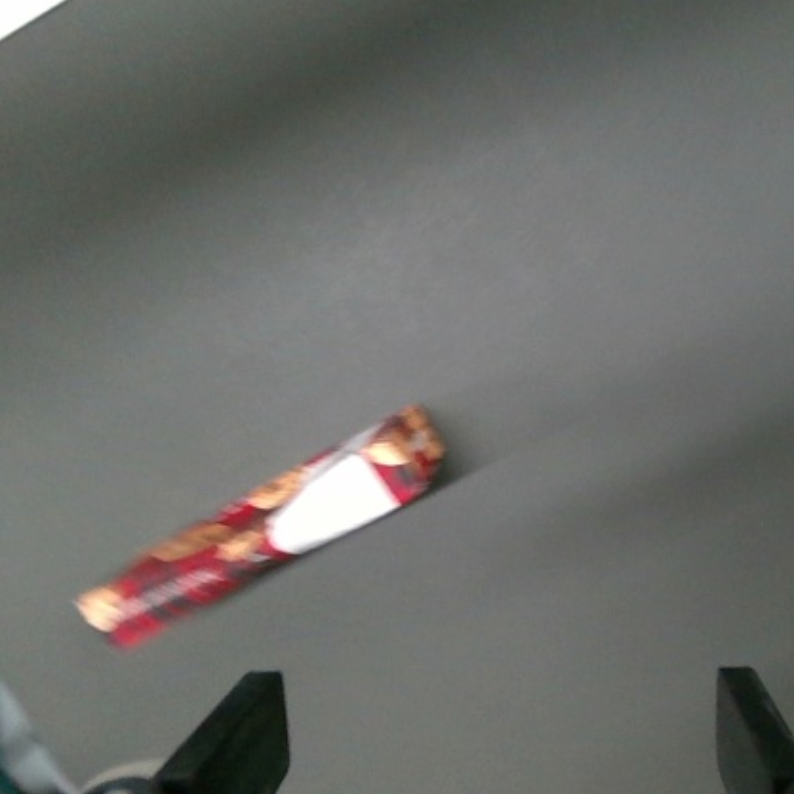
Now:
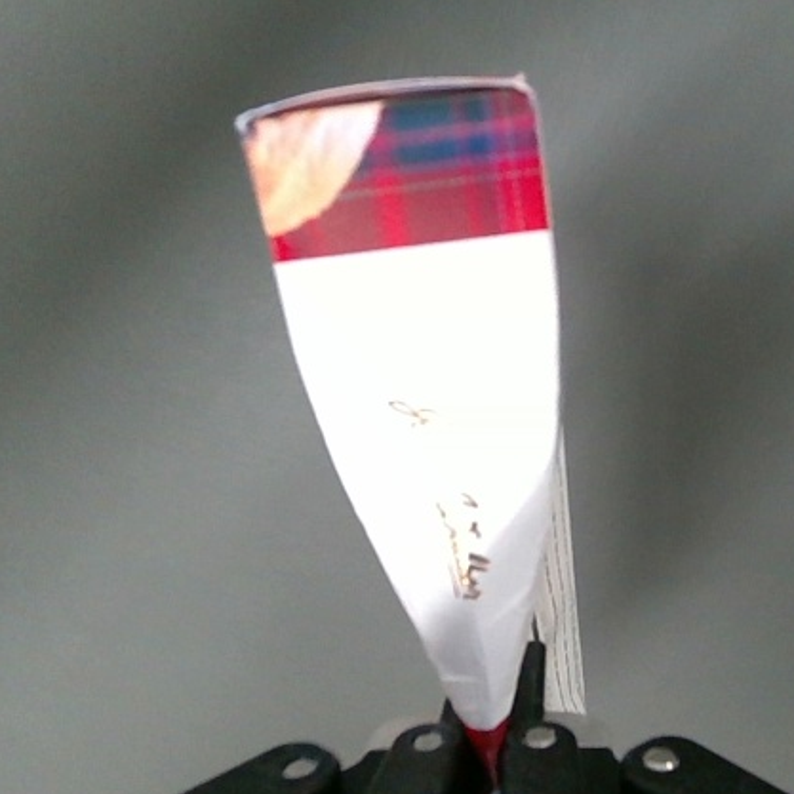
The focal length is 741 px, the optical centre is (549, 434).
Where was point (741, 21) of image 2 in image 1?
[699, 145]
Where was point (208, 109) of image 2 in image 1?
[313, 78]
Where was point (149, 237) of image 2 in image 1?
[237, 151]
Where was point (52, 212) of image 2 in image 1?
[174, 110]
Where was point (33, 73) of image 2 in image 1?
[200, 14]
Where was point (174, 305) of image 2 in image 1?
[236, 205]
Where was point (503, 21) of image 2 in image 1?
[538, 90]
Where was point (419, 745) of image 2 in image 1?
on the gripper
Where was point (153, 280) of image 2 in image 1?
[228, 182]
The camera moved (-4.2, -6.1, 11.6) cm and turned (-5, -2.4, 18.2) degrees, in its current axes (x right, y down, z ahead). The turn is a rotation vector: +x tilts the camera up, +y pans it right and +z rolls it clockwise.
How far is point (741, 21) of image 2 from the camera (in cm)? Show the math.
In image 1: (699, 145)
Lens distortion: small
Corrected for the turn = (699, 145) rotated by (5, 2.4, -18.2) degrees = (625, 27)
Parallax in x = 625 - 741 = -116 px
Pixels from centre = 625 - 549 = 76 px
Depth = (focal length × move right - pixels from centre × move ahead) / parallax = (741 × (-4.2) - 76 × 11.6) / (-116) = (-3112.2 - 881.6) / (-116) = -3993.8 / (-116) = 34.4 cm
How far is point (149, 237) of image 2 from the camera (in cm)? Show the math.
In image 1: (237, 151)
Lens distortion: small
Corrected for the turn = (237, 151) rotated by (5, 2.4, -18.2) degrees = (180, 192)
Parallax in y = 192 - 237 = -45 px
Pixels from centre = 192 - 434 = -242 px
Depth = (focal length × move down - pixels from centre × move ahead) / parallax = (741 × (-6.1) - (-242) × 11.6) / (-45) = (-4520.1 - (-2807.2)) / (-45) = -1712.9 / (-45) = 38.1 cm
